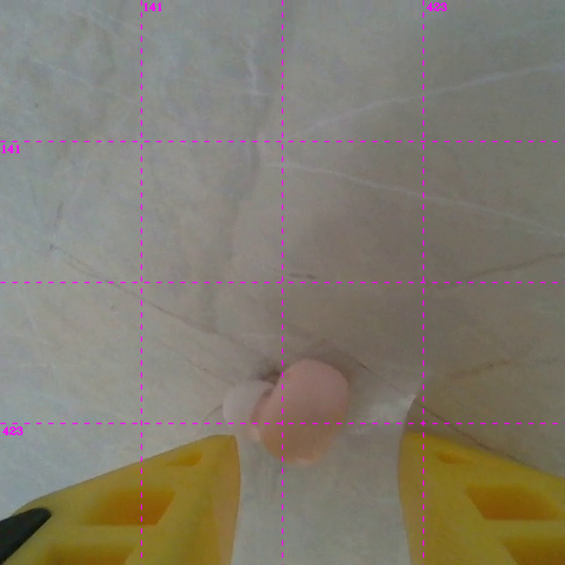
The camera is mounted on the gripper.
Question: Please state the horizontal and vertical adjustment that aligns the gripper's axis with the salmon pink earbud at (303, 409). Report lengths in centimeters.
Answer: left by 0.3 centimetres; up by 1.2 centimetres

